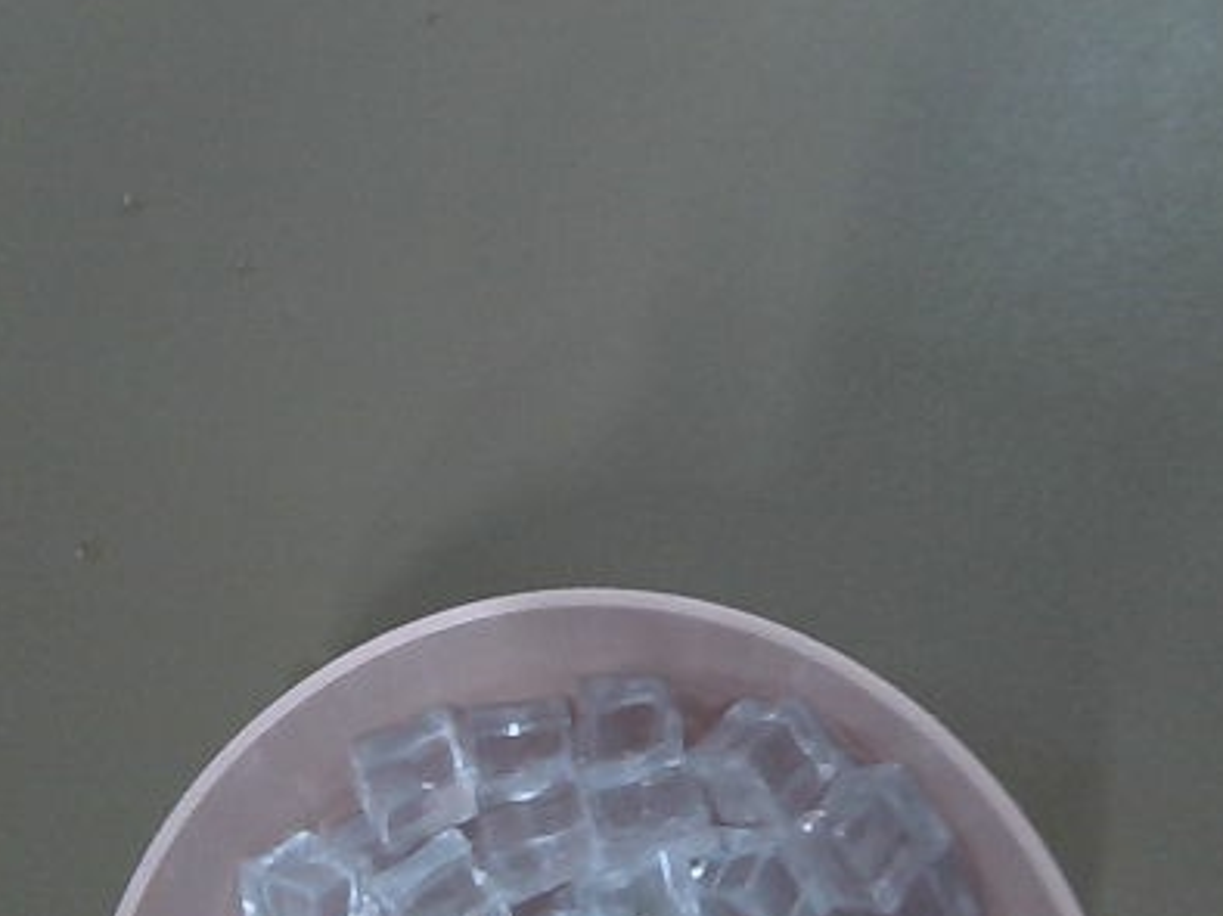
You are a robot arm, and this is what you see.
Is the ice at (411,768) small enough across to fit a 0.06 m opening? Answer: yes
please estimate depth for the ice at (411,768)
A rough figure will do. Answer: Close to 32 cm.
